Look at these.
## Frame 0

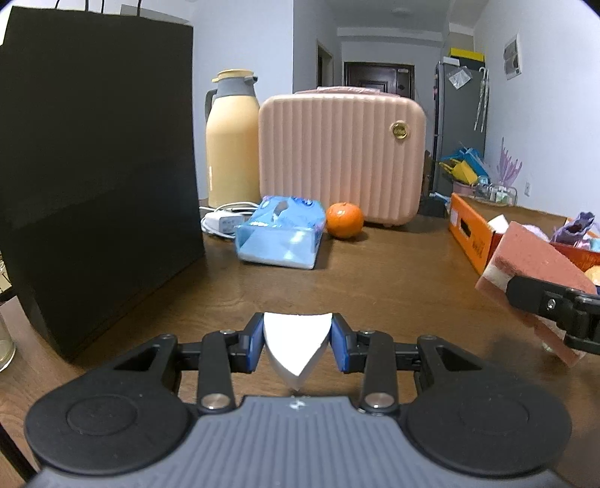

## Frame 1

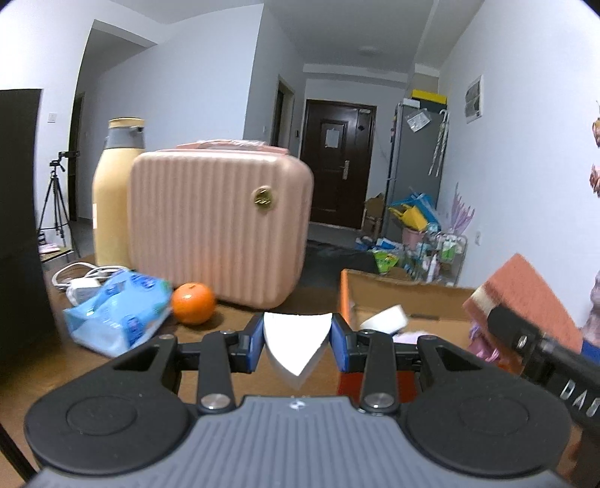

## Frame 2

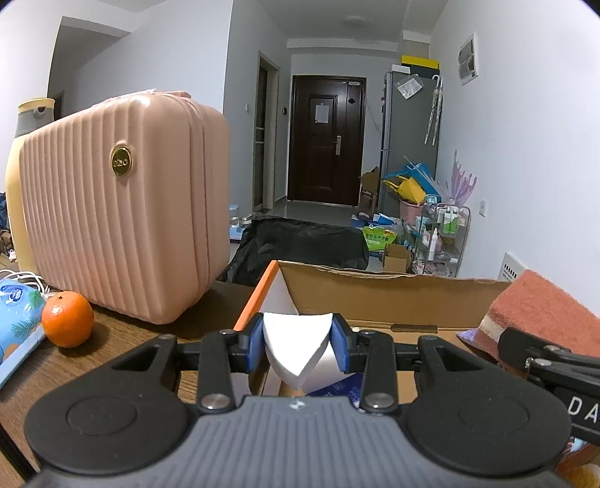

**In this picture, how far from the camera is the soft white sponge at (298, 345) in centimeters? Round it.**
Approx. 12 cm

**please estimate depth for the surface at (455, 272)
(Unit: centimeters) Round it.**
Approx. 170 cm

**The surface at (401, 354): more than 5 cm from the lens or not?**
Yep

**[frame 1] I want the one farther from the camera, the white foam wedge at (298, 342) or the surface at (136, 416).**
The white foam wedge at (298, 342)

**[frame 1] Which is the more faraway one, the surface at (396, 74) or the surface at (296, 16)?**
The surface at (396, 74)

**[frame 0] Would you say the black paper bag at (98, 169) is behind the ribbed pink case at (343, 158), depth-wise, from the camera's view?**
Nope

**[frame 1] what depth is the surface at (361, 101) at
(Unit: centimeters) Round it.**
Approx. 411 cm

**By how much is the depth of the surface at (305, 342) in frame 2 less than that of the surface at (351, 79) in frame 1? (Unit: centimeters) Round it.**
384 cm

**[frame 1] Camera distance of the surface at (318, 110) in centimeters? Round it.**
Approx. 432 cm

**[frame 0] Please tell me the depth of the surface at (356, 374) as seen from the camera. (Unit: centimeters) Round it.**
Approx. 20 cm

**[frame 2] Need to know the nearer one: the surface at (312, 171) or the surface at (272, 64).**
The surface at (272, 64)

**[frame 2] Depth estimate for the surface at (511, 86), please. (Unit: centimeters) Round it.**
Approx. 91 cm

